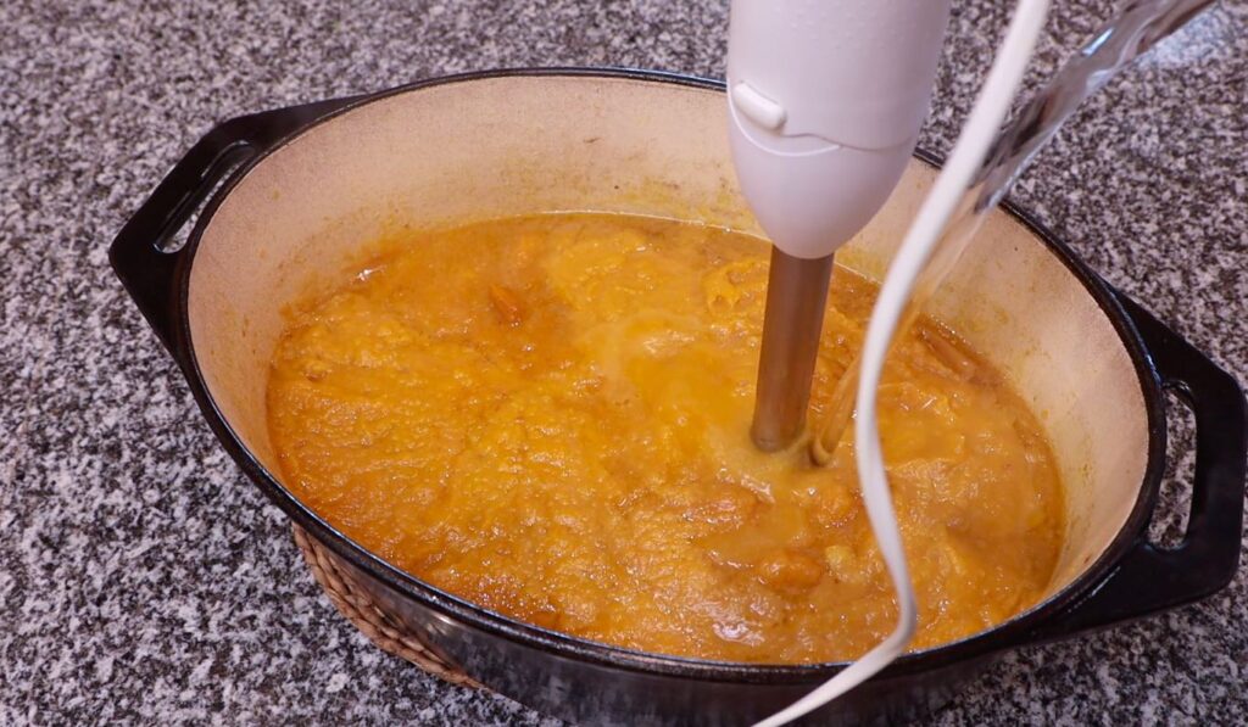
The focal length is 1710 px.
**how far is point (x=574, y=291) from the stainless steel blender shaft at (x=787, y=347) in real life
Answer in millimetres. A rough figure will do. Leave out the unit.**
164

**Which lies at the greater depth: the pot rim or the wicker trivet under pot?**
wicker trivet under pot

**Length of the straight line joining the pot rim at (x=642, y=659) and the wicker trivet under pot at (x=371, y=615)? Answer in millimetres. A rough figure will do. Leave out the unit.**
150

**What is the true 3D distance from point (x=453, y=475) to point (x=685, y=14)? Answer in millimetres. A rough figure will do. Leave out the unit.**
352

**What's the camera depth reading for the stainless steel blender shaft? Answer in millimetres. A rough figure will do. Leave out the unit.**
564

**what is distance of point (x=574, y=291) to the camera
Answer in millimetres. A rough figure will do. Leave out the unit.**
708

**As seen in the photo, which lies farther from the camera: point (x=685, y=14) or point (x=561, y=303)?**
point (x=685, y=14)

